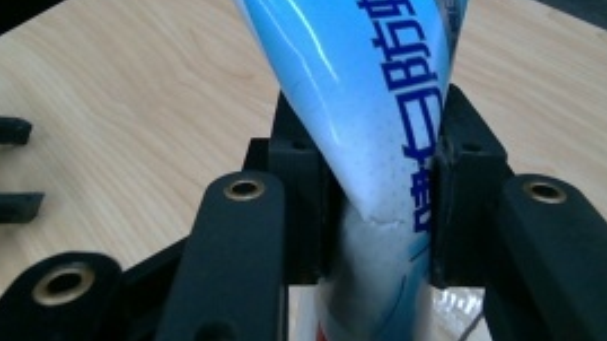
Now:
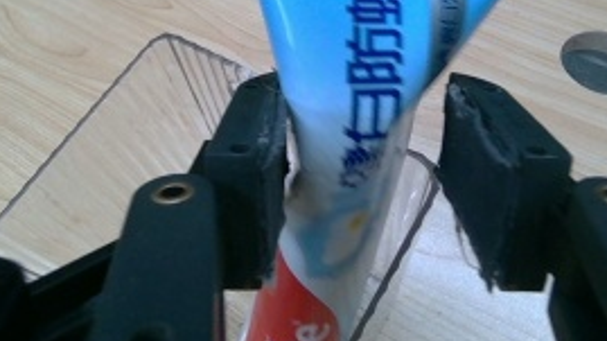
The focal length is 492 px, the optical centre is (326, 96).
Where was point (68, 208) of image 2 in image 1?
hidden
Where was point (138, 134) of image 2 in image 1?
hidden
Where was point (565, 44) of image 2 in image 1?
out of view
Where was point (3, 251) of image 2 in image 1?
hidden
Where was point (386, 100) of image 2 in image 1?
moved
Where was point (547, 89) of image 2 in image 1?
out of view
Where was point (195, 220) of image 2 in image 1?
on the gripper
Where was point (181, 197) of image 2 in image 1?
on the gripper
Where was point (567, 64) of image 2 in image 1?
out of view
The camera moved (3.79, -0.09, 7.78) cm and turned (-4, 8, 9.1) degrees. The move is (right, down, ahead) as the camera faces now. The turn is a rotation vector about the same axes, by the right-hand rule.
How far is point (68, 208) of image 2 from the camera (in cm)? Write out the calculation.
Same point in image 1: hidden, so can't triangulate
Depth ~ 16.4 cm
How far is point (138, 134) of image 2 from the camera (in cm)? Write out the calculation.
Same point in image 1: hidden, so can't triangulate
Depth ~ 17.9 cm
